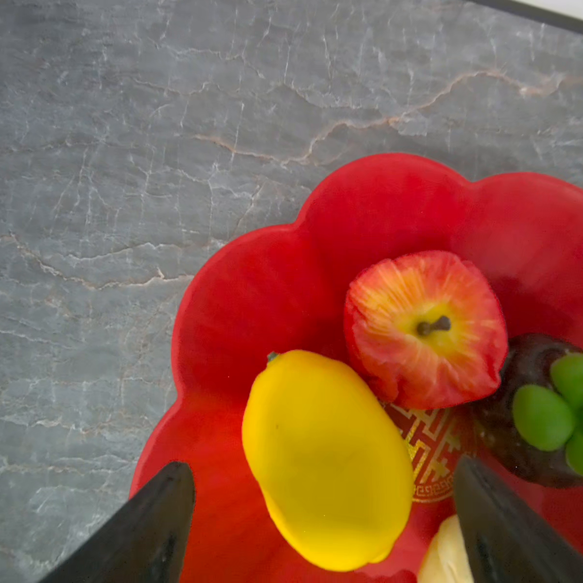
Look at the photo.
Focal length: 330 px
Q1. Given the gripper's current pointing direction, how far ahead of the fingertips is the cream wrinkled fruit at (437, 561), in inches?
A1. 0.3 in

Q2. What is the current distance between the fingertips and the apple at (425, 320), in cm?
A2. 6.3 cm

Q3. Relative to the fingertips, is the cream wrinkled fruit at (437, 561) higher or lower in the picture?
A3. Lower

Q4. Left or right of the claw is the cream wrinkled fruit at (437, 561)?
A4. Right

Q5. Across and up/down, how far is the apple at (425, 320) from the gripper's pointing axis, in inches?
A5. 1.6 in to the right and 0.9 in up

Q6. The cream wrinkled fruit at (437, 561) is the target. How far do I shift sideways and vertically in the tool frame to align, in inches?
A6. 1.9 in to the right and 2.5 in down

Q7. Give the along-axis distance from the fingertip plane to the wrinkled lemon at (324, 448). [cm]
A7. 2.3 cm

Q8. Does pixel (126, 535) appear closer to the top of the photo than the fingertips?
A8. No

